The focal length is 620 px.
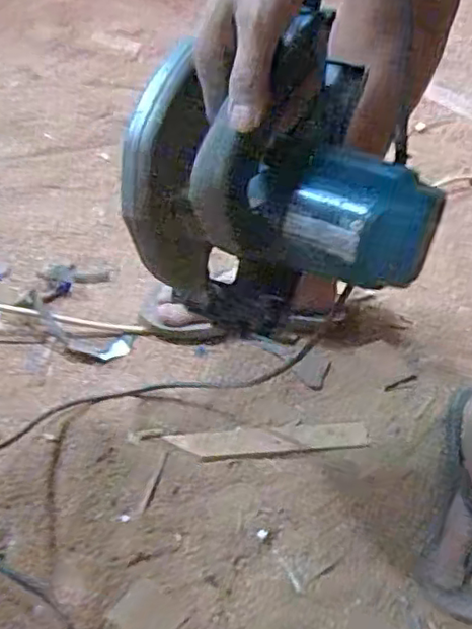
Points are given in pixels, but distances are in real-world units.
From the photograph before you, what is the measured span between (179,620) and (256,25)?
1.712 ft

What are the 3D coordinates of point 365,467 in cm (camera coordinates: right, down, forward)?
(15.1, 18.2, 73.5)

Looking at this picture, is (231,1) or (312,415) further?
(312,415)

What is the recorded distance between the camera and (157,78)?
0.459m

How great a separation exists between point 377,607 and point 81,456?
35.6cm

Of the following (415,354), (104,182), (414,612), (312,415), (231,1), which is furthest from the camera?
(104,182)

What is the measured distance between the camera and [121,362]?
79.2 centimetres

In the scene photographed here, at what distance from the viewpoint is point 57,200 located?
975 mm

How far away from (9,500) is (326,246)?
435 mm

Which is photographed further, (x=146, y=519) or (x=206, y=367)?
(x=206, y=367)

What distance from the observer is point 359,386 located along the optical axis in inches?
32.24

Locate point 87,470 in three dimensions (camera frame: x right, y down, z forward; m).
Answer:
(-0.169, 0.178, 0.685)

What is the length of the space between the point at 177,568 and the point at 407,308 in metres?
0.506

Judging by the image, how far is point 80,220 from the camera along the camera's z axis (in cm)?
94.3

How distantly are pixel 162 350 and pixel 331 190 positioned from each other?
0.410 metres

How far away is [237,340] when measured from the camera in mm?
822

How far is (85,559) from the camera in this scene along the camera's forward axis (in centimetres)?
61.2

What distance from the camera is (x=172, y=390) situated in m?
0.770

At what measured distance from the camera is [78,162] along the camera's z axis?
3.395 feet

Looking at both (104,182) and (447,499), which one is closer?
(447,499)

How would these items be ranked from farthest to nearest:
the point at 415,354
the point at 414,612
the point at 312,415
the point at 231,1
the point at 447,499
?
the point at 415,354
the point at 312,415
the point at 447,499
the point at 414,612
the point at 231,1

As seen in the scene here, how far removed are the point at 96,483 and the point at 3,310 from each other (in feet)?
0.943

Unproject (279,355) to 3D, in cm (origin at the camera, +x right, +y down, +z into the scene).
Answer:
(5.6, 5.5, 82.6)
